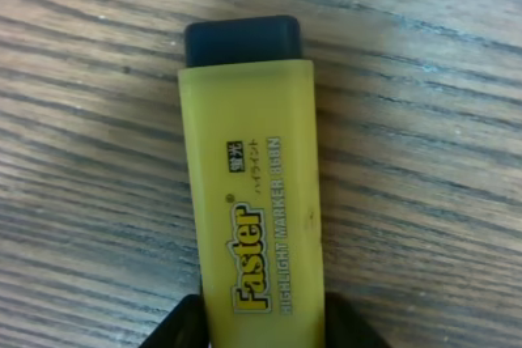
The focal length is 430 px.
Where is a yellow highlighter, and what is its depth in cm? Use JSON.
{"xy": [247, 75], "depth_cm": 7.5}
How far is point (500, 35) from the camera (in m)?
0.085
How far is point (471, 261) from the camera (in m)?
0.093
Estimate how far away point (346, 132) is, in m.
0.091
